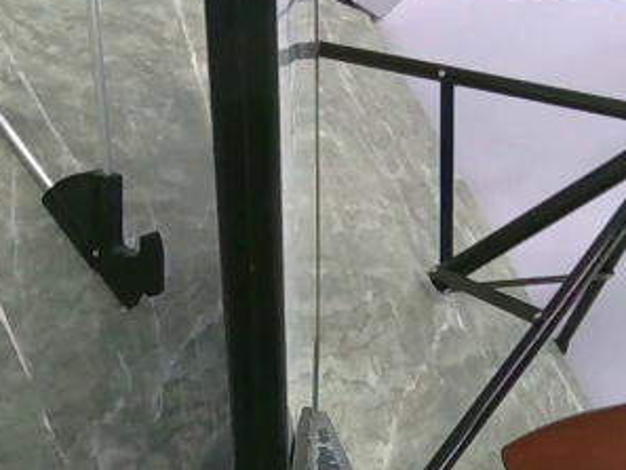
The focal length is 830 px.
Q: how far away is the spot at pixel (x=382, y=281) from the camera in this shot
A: 62.8 centimetres
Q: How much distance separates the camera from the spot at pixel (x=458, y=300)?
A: 70.8 centimetres
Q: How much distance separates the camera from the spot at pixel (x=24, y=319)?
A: 36.8 centimetres
